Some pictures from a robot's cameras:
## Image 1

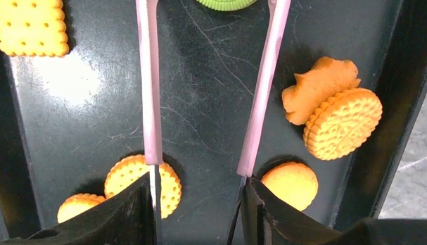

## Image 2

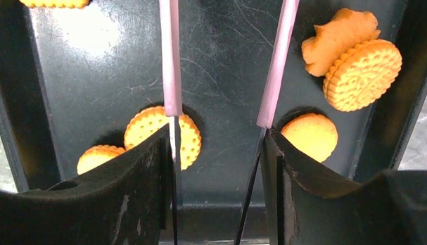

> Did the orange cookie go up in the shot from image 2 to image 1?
no
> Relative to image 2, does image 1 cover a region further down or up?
up
